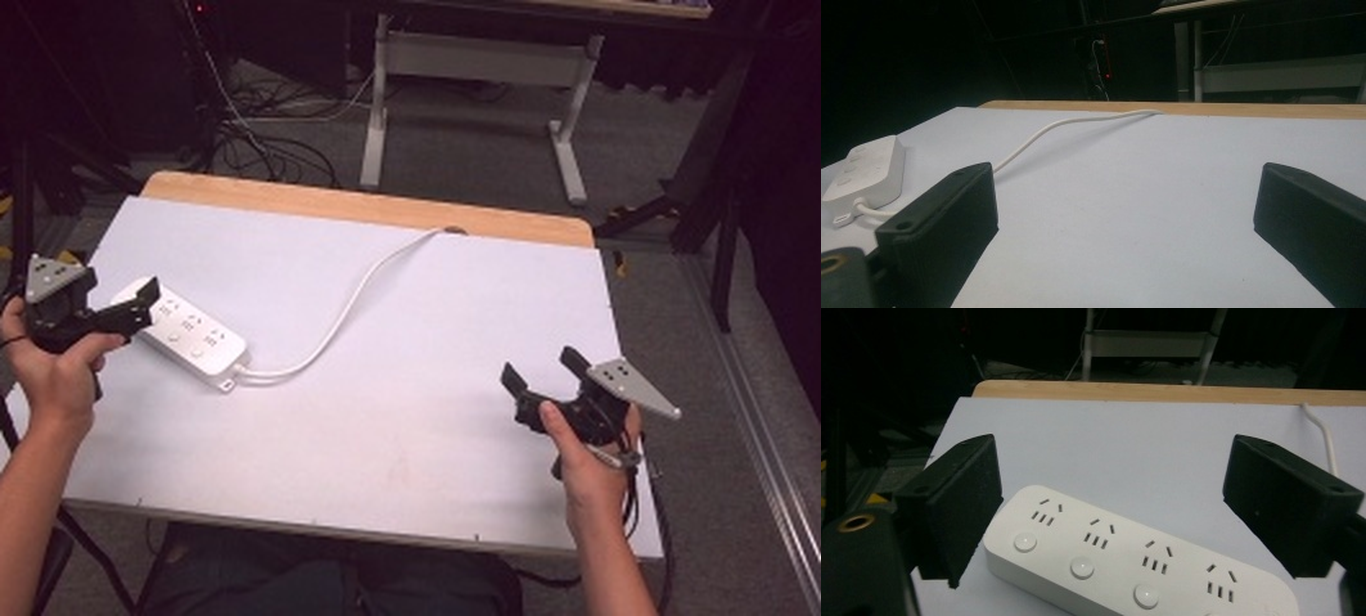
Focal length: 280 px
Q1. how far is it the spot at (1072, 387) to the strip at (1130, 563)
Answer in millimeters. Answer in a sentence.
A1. In the real scene, the spot at (1072, 387) and the strip at (1130, 563) are separated by 362 millimetres, point to point.

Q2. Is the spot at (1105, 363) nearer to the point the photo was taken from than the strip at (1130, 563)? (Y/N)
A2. N

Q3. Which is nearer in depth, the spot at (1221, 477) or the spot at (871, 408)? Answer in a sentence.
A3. Of the spot at (1221, 477) and the spot at (871, 408), the shallower in depth is the spot at (1221, 477).

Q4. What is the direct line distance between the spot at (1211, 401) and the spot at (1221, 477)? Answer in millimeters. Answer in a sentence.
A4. The straight-line distance between the spot at (1211, 401) and the spot at (1221, 477) is 213 millimetres.

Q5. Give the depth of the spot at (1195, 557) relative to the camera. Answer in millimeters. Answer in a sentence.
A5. The distance between the lens and the spot at (1195, 557) is 194 millimetres.

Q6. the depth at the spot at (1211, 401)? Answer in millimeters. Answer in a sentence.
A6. The spot at (1211, 401) has a depth from the camera of 469 millimetres.

